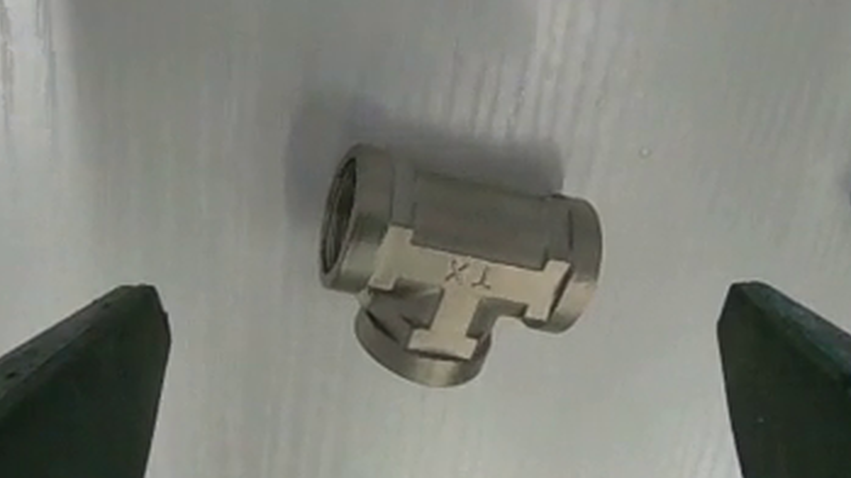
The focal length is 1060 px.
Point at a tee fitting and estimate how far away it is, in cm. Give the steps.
Pixel: (462, 269)
Opposite edges: (425, 383), (475, 184)
Size in the image = √((475 − 425)² + (383 − 184)²) = 205 px
Real size ≈ 3.7 cm
Depth = focal length × real size / size in the image = 1060 × 3.7 / 205 = 19.1 cm
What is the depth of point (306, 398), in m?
0.217
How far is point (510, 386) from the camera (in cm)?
22.5
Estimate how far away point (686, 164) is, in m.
0.209
